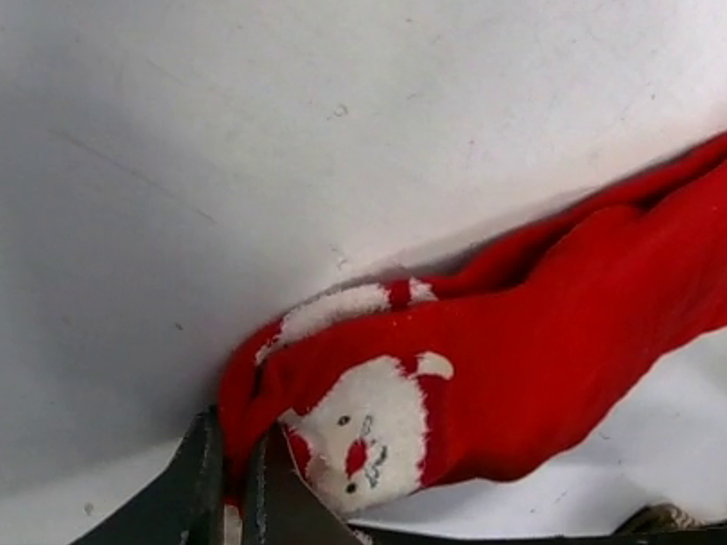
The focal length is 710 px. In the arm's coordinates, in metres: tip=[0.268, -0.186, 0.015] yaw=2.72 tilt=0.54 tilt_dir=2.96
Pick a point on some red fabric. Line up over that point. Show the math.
Red fabric: pixel (550, 325)
Where the gripper would land: (229, 407)
Gap right in the picture: about 0.078 m
Gap up in the picture: about 0.003 m
Picture right, in the arm's axes = (cos(yaw), sin(yaw)) = (cos(2.72), sin(2.72)) = (-0.912, 0.409)
Picture up, in the arm's axes = (-sin(yaw), cos(yaw)) = (-0.409, -0.912)
Move = gap right * picture right + gap up * picture up = 0.078 * (-0.912, 0.409) + 0.003 * (-0.409, -0.912) = (-0.072, 0.029) m
Goal = tip + move = (0.268, -0.186) + (-0.072, 0.029) = (0.196, -0.157) m
Length of the move = sqrt((-0.072)^2 + 0.029^2) = 0.078 m
Lined up already (within 0.02 m)? 0.078 >= 0.02, so no
